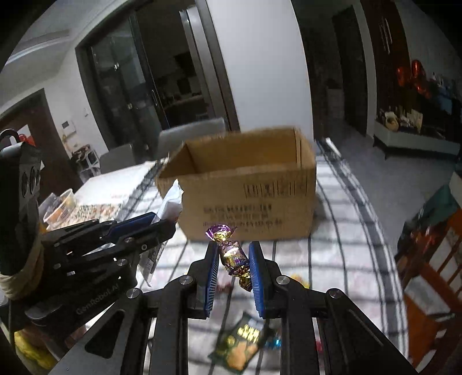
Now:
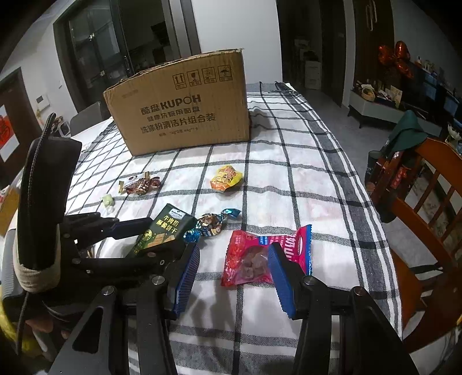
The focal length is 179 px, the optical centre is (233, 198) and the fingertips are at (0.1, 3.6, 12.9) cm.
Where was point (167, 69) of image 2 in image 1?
[238, 178]
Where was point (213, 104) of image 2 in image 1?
[282, 213]
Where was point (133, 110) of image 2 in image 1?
[194, 207]
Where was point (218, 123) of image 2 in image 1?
[284, 226]
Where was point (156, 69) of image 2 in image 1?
[225, 176]
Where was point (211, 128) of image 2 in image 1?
[276, 230]
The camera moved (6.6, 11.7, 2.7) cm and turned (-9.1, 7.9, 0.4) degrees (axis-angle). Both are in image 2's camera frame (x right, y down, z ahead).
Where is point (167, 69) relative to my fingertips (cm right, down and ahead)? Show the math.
Same point in image 1: (238, 178)
Lens distortion: too large to triangulate
Depth by eye ≈ 18.5 cm
Right of the camera ≈ -9.1 cm
Down from the camera ≈ -17.9 cm
From the fingertips = (right, down, depth) − fingertips = (-9.1, -17.9, 18.5) − (0.1, 3.6, 12.9) = (-9.2, -21.5, 5.6) cm
If I closed now, would that point be between the fingertips? no
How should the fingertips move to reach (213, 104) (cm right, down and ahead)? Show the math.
Same point in image 1: (282, 213)
Lens distortion: too large to triangulate
Depth by eye ≈ 23.2 cm
Right of the camera ≈ -3.0 cm
Down from the camera ≈ -13.7 cm
From the fingertips = (right, down, depth) − fingertips = (-3.0, -13.7, 23.2) − (0.1, 3.6, 12.9) = (-3.1, -17.3, 10.3) cm
If I closed now, would that point be between the fingertips? no
